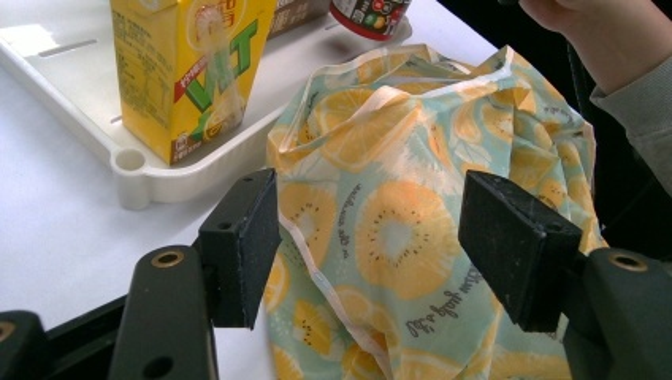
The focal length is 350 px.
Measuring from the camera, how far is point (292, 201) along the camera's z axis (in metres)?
0.18

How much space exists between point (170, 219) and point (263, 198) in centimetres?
13.0

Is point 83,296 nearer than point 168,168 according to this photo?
Yes

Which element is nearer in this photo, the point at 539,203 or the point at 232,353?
the point at 539,203

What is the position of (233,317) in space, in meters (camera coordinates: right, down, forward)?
(-0.022, 0.027, 0.074)

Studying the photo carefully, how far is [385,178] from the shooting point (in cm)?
13.6

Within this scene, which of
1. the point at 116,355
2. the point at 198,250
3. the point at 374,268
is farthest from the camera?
the point at 374,268

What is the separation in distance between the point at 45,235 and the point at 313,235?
132mm

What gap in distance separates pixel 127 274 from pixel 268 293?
7.1 centimetres

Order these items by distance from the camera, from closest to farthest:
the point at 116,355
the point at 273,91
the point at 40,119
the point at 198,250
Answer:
the point at 116,355
the point at 198,250
the point at 40,119
the point at 273,91

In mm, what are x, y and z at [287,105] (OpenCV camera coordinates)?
(-32, -56, 224)

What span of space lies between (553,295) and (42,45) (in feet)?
0.98

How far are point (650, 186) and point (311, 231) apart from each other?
47.0 centimetres

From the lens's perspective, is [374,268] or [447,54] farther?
[447,54]

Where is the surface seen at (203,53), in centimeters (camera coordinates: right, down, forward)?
(-6.2, -6.5, 16.1)

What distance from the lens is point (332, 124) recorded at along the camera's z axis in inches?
7.26

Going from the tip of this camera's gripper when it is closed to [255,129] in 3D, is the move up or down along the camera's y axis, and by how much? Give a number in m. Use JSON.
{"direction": "up", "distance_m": 0.038}

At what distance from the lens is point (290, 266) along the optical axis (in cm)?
19.3

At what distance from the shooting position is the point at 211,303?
0.231 ft

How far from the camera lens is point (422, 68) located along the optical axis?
0.936 ft

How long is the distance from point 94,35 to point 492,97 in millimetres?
274

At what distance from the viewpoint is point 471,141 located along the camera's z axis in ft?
0.61

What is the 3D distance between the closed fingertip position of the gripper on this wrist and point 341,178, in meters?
0.05

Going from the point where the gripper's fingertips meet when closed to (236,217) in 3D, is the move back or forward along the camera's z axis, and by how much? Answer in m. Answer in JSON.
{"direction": "back", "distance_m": 0.035}

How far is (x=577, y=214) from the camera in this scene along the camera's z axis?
0.26 m

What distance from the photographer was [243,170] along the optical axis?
0.23 m

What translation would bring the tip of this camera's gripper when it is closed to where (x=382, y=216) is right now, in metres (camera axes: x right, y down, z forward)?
(0.008, 0.008, 0.022)
